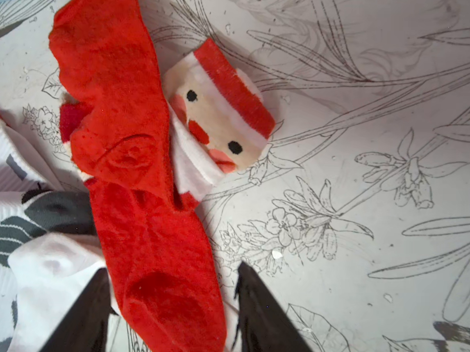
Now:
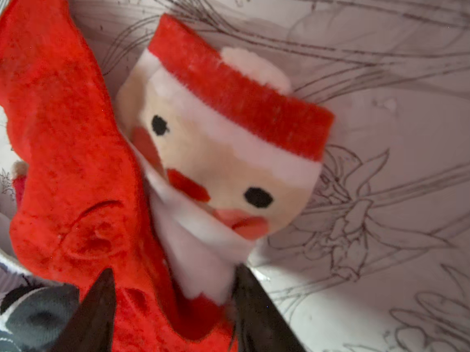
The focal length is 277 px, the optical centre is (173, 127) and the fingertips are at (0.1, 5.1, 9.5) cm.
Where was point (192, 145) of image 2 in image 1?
[208, 111]
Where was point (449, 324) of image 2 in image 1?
[295, 205]
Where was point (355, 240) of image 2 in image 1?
[262, 163]
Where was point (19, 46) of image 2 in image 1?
[89, 23]
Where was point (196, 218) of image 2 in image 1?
[197, 152]
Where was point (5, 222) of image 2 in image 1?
[27, 143]
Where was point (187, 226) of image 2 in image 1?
[190, 157]
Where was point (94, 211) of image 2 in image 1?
[133, 138]
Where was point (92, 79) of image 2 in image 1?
[151, 59]
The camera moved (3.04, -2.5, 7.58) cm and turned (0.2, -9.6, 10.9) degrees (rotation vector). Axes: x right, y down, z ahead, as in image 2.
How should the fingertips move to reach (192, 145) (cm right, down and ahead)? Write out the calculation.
Same point in image 1: (208, 111)
Lens distortion: small, but non-square pixels can throw off triangulation
Depth ≈ 8.8 cm
Right of the camera = (x − centre x) × depth ÷ focal length = (192 − 173) × 8.8 ÷ 277 = 0.6 cm
Down from the camera = (y − centre y) × depth ÷ focal length = (145 − 127) × 8.8 ÷ 277 = 0.6 cm
Offset = (right, down, depth) − fingertips = (0.6, 0.6, 8.8) − (0.1, 5.1, 9.5) = (0.5, -4.5, -0.7) cm
Would the fingertips close on that exact spot? no
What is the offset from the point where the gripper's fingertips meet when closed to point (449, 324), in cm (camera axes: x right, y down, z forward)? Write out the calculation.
Same point in image 1: (295, 205)
Lens distortion: small
Without the rotation = (295, 205) rotated by (-0.2, 9.6, -10.9) degrees = (370, 182)
Shift in y = 182 − 324 = -142 px
Pixels from centre = 182 − 127 = 55 px
Depth = (focal length × move down − pixels from centre × move ahead) ÷ shift = (277 × (-2.5) − 55 × 7.58) ÷ (-142) = (-692.5 − 416.9) ÷ (-142) = -1109.4 ÷ (-142) = 7.8 cm
Right of the camera ≈ 7.8 cm
Down from the camera ≈ 5.2 cm
Offset = (right, down, depth) − fingertips = (7.8, 5.2, 7.8) − (0.1, 5.1, 9.5) = (7.7, 0.1, -1.7) cm
Would the fingertips close on that exact spot? no
